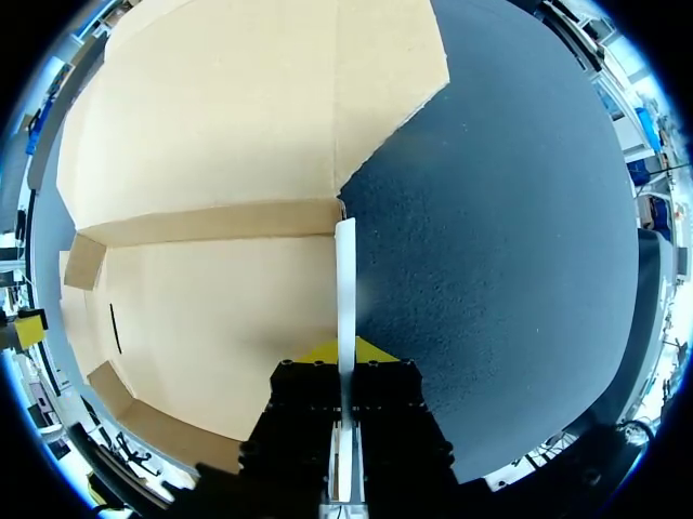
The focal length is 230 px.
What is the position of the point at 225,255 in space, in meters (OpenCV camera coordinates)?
(-0.060, -0.002, 0.099)

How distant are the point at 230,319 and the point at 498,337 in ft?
0.496

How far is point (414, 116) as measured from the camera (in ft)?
0.353

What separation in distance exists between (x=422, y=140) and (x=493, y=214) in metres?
0.057

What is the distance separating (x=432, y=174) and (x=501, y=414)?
177 millimetres

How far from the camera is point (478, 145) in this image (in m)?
0.108

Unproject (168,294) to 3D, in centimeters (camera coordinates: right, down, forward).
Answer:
(-10.4, 2.0, 10.0)

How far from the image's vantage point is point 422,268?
0.357 ft

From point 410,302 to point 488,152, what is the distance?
0.333 ft

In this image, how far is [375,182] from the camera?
0.353ft

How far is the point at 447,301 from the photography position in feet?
0.358

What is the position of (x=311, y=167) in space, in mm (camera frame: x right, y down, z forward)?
(-17, -43, 97)

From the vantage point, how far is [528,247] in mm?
110

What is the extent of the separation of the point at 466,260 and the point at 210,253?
13.1 centimetres

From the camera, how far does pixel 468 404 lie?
11.1 cm

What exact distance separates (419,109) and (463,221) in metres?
0.070

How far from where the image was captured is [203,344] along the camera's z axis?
10.1 cm

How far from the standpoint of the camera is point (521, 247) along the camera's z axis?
0.359 feet
